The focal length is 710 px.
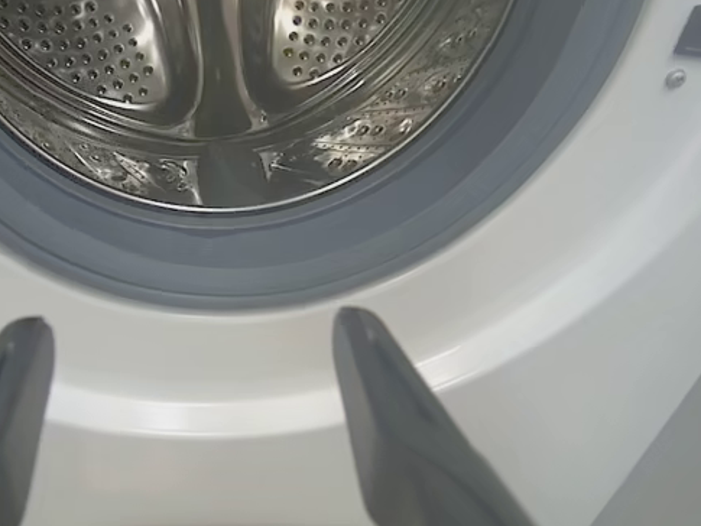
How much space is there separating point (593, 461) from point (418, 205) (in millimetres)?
235

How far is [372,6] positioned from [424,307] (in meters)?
0.311

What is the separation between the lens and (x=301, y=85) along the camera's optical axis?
644 mm

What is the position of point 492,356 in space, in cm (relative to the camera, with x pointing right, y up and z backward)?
(7.4, -4.9, -41.5)

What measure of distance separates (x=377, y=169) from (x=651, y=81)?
0.416 ft

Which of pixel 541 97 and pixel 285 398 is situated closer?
pixel 541 97

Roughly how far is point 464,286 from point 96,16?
0.373 m

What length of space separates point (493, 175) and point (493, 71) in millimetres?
48

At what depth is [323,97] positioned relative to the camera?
25.45 inches

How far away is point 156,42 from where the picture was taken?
23.25 inches

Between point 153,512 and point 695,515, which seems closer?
point 153,512

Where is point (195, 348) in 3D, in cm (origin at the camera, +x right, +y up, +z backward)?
(-8.2, -4.6, -38.3)

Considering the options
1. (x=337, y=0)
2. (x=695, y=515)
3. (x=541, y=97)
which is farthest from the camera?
(x=695, y=515)

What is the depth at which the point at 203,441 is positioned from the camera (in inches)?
15.85

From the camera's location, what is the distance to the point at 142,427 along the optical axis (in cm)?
38.9

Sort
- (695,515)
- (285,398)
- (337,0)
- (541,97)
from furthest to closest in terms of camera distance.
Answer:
(695,515), (337,0), (285,398), (541,97)

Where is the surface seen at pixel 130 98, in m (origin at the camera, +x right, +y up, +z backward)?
(-0.187, 0.141, -0.592)

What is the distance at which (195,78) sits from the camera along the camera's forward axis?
62.1cm

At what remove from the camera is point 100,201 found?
1.108ft

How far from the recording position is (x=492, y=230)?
0.379m

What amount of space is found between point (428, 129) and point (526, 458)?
0.226 m

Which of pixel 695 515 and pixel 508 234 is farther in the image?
pixel 695 515

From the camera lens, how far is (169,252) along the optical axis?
348 mm
